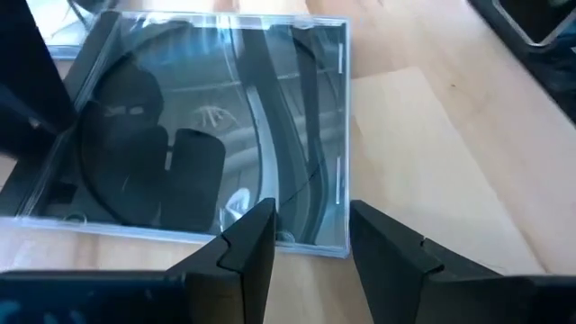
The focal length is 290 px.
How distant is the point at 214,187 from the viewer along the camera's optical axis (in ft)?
0.39

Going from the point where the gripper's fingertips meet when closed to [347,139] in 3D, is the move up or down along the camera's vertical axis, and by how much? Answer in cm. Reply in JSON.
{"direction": "up", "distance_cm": 3.0}

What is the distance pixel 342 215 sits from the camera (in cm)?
11.0

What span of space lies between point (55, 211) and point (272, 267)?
0.300 ft

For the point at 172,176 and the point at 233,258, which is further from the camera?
the point at 172,176

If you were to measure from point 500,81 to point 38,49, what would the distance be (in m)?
0.19

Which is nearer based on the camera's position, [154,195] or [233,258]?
[233,258]

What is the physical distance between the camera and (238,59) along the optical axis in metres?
0.15

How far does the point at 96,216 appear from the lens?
0.12 m

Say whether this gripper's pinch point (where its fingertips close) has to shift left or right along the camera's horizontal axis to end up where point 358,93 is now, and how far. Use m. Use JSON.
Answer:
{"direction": "right", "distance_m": 0.022}

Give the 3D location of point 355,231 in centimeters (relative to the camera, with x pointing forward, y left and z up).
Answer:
(9.6, -2.1, -2.2)

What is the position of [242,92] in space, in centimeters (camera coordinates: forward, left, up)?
(13.7, 2.2, 3.4)

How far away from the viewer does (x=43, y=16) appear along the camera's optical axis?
0.578ft

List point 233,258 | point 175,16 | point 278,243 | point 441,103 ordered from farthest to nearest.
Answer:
point 175,16 → point 441,103 → point 278,243 → point 233,258

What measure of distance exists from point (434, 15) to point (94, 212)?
0.635 ft

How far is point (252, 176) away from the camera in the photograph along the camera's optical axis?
0.388ft

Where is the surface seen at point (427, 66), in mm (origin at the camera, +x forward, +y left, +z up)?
(142, -67, 49)

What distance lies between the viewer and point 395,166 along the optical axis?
11.9 centimetres

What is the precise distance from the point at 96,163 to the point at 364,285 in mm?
118

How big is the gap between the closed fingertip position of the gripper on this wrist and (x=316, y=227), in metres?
0.004

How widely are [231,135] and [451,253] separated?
0.306ft

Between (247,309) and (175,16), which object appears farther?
(175,16)

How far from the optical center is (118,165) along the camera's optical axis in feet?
0.41

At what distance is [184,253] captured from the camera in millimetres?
109

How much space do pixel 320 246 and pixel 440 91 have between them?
0.09 meters

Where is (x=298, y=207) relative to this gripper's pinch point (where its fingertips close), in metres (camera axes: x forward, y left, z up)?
(0.002, 0.007, 0.003)

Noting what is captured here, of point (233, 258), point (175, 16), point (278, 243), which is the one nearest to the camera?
point (233, 258)
